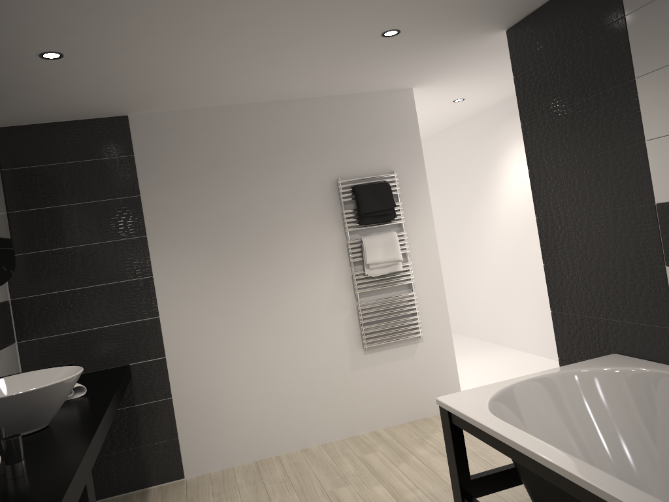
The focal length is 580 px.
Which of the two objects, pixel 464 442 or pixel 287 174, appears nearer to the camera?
pixel 464 442

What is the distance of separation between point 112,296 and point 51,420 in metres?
1.30

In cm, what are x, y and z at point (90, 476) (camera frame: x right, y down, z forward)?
(-91, 91, 215)

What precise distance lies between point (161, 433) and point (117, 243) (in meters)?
1.32

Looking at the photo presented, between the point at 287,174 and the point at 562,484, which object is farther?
the point at 287,174

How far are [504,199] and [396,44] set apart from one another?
298 centimetres

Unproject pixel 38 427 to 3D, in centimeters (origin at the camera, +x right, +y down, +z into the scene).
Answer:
(-129, 85, 253)

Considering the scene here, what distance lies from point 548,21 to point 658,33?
2.41 feet

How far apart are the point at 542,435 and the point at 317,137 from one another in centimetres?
258

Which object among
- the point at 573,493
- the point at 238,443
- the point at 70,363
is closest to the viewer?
the point at 573,493

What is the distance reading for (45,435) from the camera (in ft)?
8.01

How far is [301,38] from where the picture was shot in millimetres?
3023

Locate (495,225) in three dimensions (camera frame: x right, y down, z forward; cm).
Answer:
(170, -6, 613)

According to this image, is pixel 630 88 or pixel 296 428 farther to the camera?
pixel 296 428

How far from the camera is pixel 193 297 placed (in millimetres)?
4030

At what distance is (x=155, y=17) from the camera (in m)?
2.48

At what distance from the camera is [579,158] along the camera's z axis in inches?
117

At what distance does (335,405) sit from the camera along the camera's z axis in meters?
4.25

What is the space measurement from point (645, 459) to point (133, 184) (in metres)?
3.35

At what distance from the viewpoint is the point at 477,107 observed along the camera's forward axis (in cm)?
581

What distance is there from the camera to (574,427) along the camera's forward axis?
2.65 meters

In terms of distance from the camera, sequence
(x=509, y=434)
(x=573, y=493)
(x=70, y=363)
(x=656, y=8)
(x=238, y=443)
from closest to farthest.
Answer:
(x=573, y=493), (x=509, y=434), (x=656, y=8), (x=70, y=363), (x=238, y=443)

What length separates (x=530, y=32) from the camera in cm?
321
